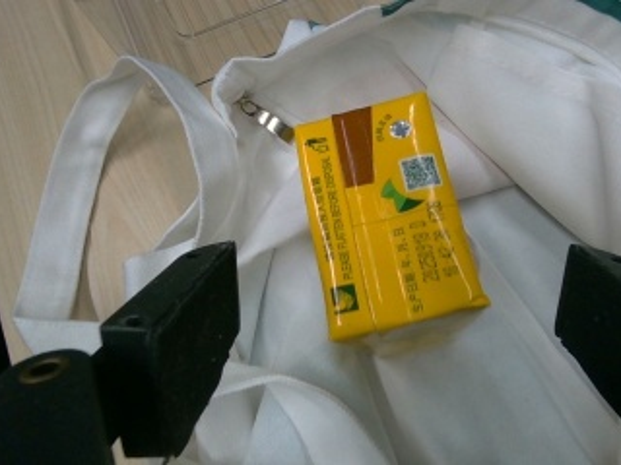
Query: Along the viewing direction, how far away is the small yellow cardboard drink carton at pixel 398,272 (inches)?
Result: Somewhere near 4.2 inches.
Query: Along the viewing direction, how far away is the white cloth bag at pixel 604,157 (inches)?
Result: Somewhere near 7.2 inches.
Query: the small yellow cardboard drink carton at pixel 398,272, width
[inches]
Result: 1.5 inches, roughly.
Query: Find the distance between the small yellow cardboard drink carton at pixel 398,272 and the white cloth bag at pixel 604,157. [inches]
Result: Somewhere around 5.2 inches.
